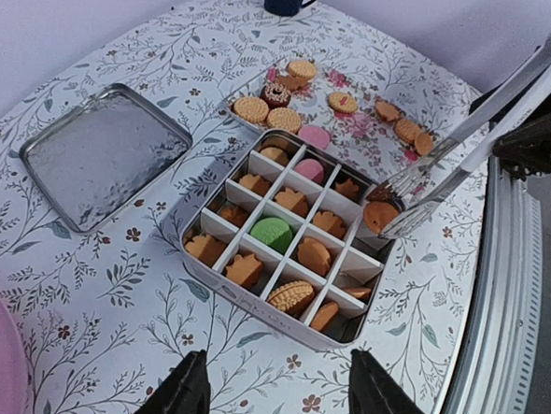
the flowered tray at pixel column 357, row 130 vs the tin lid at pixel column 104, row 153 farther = flowered tray
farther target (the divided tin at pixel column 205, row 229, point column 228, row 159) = point column 228, row 159
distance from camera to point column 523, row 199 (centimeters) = 47.0
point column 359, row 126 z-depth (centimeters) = 45.8
